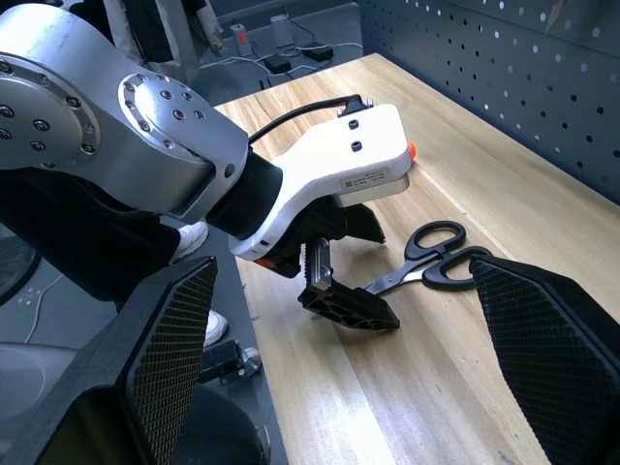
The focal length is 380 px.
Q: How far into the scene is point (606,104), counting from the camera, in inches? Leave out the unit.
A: 10.5
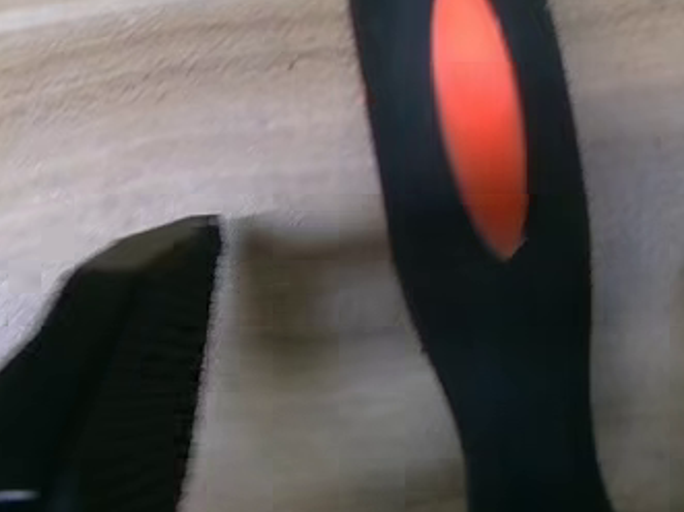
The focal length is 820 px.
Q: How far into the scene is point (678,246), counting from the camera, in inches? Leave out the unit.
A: 4.2
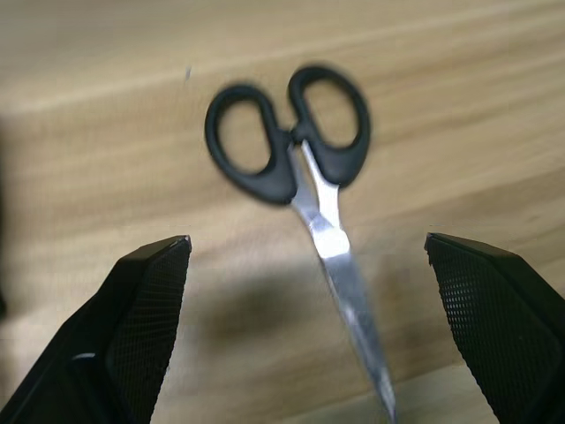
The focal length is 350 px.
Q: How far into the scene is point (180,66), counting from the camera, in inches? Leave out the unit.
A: 6.1
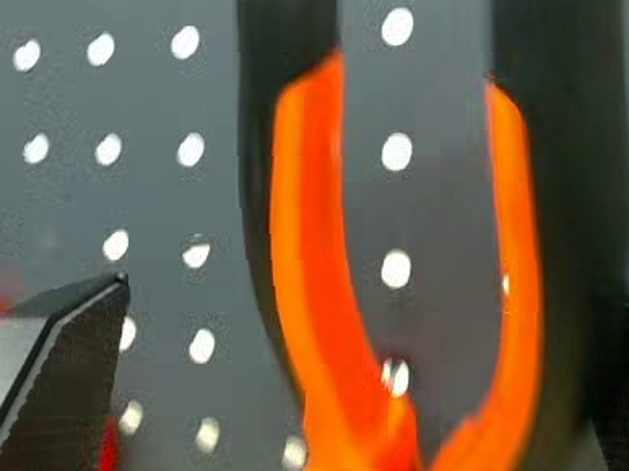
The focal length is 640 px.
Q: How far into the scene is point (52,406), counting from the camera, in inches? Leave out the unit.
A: 2.8
